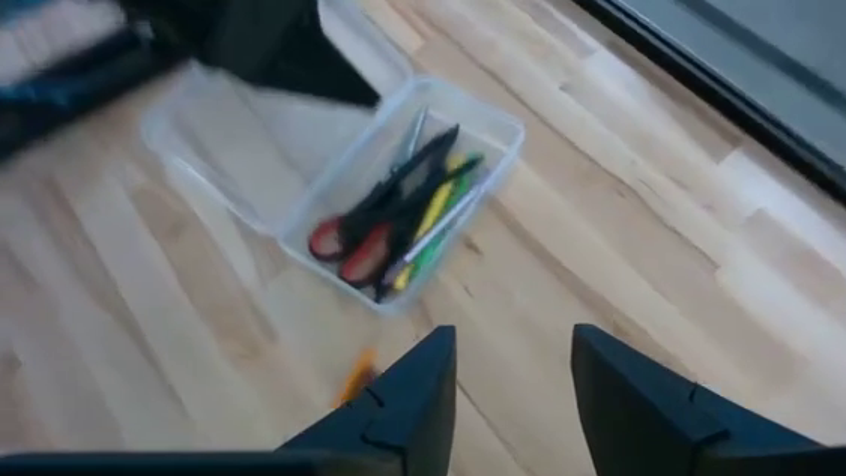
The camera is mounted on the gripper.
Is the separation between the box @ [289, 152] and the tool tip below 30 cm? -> no
